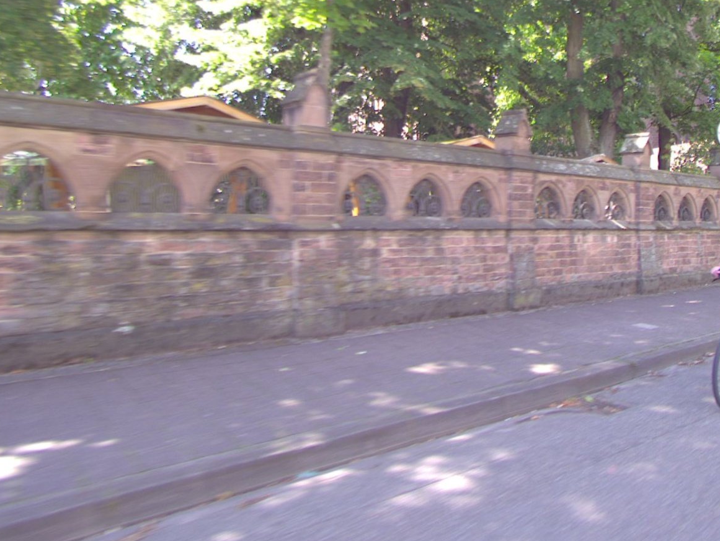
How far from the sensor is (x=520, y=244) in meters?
8.84

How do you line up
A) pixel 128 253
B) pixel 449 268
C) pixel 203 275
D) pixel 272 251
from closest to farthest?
pixel 128 253 → pixel 203 275 → pixel 272 251 → pixel 449 268

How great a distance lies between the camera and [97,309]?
19.0ft

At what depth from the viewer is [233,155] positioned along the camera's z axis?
6.41m

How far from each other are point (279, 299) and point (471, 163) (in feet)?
10.9

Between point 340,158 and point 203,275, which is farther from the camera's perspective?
point 340,158

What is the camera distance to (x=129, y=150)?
5.87 m

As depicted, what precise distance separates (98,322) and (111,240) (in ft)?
2.32

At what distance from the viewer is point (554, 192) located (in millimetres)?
9668

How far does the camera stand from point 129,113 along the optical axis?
588 cm

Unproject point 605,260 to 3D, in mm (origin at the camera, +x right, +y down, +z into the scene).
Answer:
(4220, -152, 10206)

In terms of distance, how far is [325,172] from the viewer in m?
6.93

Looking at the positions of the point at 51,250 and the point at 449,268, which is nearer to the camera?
the point at 51,250

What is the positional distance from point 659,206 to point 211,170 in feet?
29.3

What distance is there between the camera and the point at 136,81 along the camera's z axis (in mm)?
26192

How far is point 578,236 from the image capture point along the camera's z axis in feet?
32.1

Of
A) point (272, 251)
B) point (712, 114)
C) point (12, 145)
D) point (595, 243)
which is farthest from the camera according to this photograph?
point (712, 114)

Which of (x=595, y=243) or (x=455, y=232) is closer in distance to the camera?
(x=455, y=232)

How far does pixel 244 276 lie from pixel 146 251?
985mm

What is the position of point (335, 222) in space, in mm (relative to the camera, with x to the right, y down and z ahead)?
(-271, -536, 7051)

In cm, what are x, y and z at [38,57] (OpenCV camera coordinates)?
(-428, -275, 856)

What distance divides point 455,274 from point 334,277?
1.96m

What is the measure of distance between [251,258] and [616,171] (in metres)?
6.95
